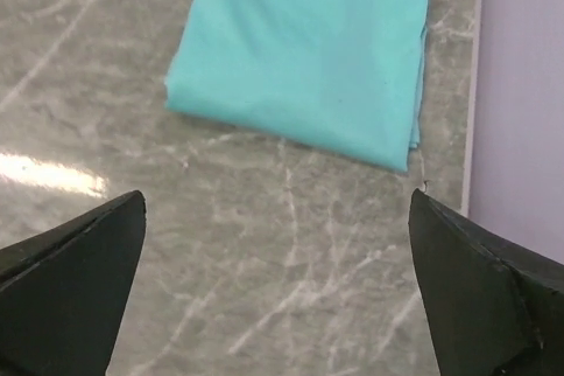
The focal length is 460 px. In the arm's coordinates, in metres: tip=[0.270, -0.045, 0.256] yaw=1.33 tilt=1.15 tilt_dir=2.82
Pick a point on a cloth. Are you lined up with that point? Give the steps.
Cloth: pixel (301, 49)
Spot straight below the gripper: (235, 247)
Offset right in the image: about 0.050 m
Offset up in the image: about 0.167 m
Image right, in the arm's axes = (cos(yaw), sin(yaw)) = (cos(1.33), sin(1.33)) = (0.238, 0.971)
Image up, in the arm's axes = (-sin(yaw), cos(yaw)) = (-0.971, 0.238)
Move = offset right * image right + offset up * image up = 0.050 * (0.238, 0.971) + 0.167 * (-0.971, 0.238) = (-0.150, 0.088) m
Target = tip + move = (0.270, -0.045) + (-0.150, 0.088) = (0.120, 0.043) m
Length of the move = sqrt((-0.150)^2 + 0.088^2) = 0.174 m
Lined up (within 0.02 m)? 0.174 >= 0.02, so no
